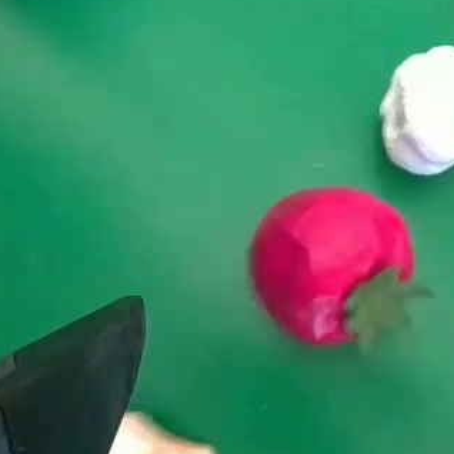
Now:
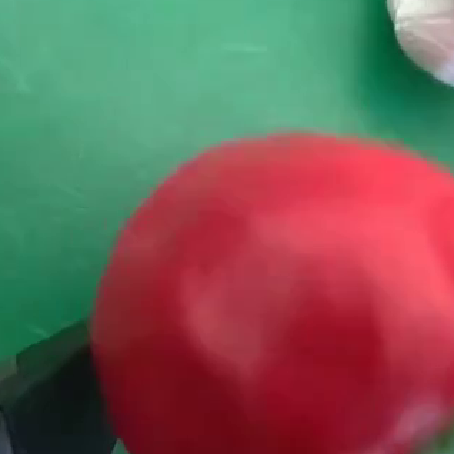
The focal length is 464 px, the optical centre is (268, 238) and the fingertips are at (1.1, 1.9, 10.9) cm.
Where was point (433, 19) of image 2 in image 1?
[396, 140]
